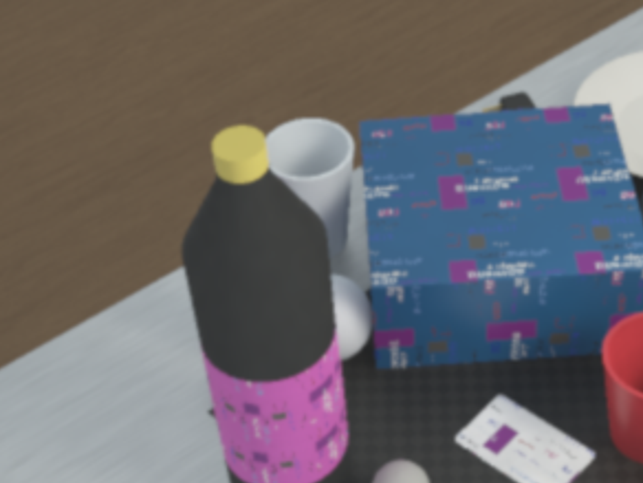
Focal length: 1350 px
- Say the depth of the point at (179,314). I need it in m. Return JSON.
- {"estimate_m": 1.086}
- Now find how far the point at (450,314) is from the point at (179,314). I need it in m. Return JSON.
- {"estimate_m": 0.231}
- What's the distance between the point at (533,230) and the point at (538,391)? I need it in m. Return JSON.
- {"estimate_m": 0.120}
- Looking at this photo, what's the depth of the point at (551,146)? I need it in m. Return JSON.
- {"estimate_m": 1.056}
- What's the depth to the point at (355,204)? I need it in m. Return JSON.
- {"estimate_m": 1.161}
